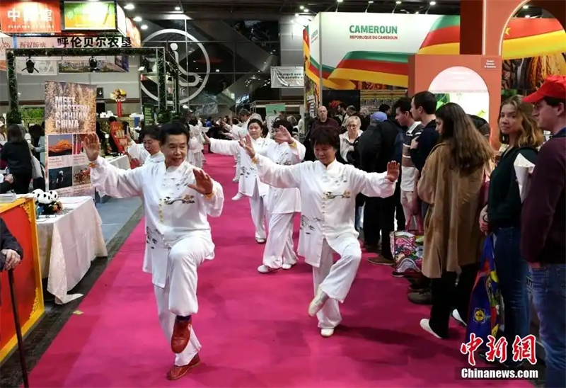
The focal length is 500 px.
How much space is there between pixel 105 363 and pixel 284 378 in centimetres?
116

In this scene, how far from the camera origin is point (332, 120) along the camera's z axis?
6.37 m

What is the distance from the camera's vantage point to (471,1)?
7.16 meters

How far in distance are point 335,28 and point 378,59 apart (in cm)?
131

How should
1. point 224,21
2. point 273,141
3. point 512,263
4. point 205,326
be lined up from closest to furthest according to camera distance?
point 512,263 < point 205,326 < point 273,141 < point 224,21

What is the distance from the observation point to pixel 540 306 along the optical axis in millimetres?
2090

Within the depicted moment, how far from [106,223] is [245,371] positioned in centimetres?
522

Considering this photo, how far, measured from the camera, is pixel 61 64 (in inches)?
637

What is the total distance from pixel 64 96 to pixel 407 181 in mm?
3320

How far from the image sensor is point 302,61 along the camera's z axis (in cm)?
2309

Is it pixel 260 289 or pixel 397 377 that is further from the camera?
pixel 260 289

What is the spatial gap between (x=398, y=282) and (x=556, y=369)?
8.38 ft

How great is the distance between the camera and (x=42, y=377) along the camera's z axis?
3.01 metres

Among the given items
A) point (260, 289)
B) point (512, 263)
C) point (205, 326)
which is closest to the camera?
point (512, 263)

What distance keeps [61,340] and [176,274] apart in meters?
1.39

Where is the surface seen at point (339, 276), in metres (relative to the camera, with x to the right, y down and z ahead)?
(0.37, 0.53, 3.27)

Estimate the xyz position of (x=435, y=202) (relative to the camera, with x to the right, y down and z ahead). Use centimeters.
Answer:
(96, 5, 318)

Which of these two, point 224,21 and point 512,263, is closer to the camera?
point 512,263

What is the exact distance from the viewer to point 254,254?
5922mm

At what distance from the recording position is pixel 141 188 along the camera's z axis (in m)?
3.12

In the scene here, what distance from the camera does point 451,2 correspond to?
66.7ft

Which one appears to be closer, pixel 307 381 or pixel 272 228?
pixel 307 381

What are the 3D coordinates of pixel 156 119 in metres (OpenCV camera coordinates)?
(-2.13, -1.25, 8.45)
